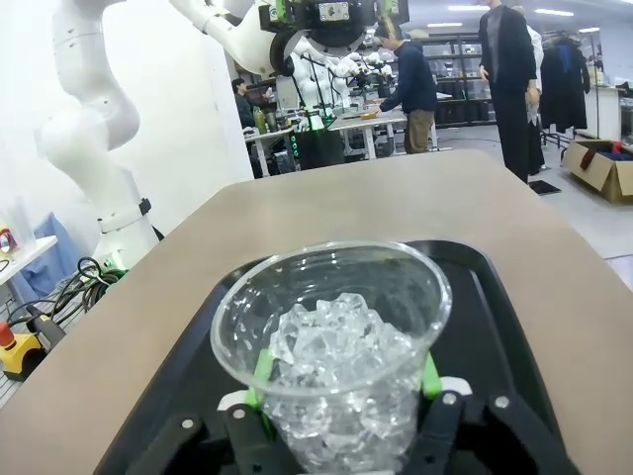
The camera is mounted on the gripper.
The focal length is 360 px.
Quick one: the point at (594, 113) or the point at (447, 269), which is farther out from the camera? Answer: The point at (594, 113).
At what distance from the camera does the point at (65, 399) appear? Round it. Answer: 0.24 m.
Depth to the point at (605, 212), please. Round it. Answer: 2.03 m.
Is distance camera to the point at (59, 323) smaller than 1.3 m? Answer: Yes.
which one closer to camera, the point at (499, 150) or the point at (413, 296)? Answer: The point at (413, 296).
